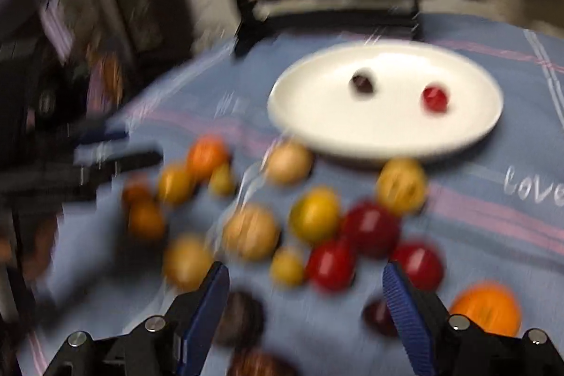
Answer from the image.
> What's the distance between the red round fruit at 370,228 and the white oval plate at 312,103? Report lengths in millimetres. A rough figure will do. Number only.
205
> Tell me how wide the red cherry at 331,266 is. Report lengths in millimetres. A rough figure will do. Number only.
31
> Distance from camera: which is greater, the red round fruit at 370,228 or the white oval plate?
white oval plate
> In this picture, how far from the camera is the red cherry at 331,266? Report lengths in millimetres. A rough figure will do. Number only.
174
